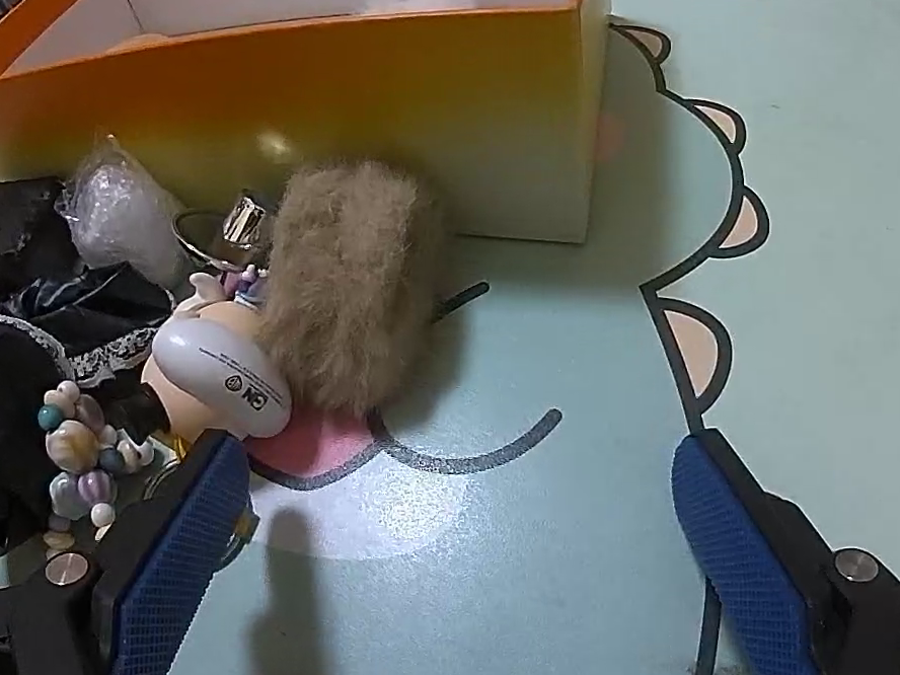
A puck slides from the orange box at (x=125, y=50) horizontally toward the left border of the image. Will it go over the image's central vertical line?
Answer: no
To group a napkin with the orange box at (x=125, y=50), which side of the photo, left or right, should it be placed on?
Answer: left
